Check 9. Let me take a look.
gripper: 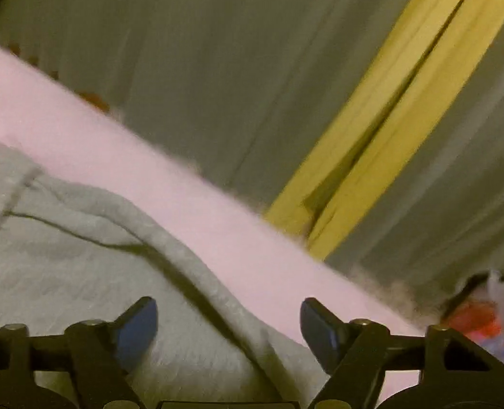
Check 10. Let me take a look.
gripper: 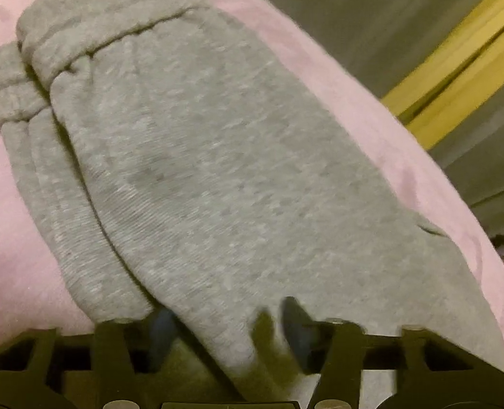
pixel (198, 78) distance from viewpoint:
8 in
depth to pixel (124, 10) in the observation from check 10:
7 in
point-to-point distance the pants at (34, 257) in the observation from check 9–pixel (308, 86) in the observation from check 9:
32 in
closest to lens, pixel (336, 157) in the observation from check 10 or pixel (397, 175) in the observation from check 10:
pixel (336, 157) in the observation from check 10
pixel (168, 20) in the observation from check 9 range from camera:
34 in
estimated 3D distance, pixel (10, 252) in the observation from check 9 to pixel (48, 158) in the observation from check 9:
5 in
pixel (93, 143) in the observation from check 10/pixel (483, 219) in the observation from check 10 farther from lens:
pixel (483, 219) in the observation from check 10
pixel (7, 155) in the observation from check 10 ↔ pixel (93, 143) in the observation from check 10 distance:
2 in
